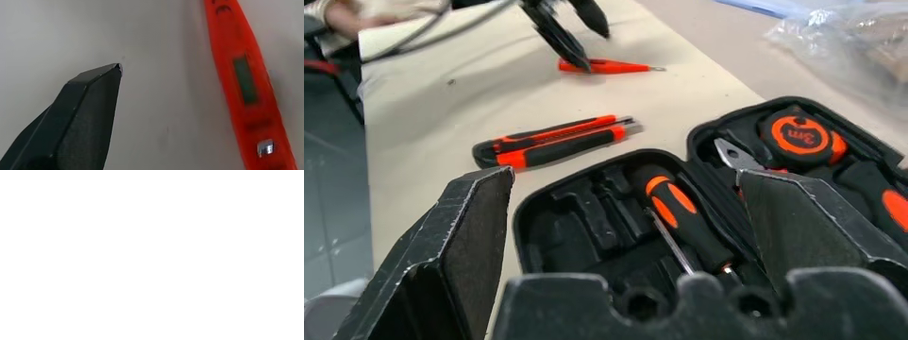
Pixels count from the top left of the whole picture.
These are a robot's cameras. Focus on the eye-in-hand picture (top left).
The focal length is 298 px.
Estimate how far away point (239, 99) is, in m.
0.10
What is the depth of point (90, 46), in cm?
11.2
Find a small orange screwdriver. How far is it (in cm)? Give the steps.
Pixel: (245, 75)
Edges: (215, 60), (258, 47)
Apparent span = √((258 - 215)² + (60 - 47)²) = 45 px
True span ≈ 1.6 cm
Depth = focal length · true span / apparent span = 298 · 1.6 / 45 = 10.6 cm
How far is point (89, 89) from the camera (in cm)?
7.5
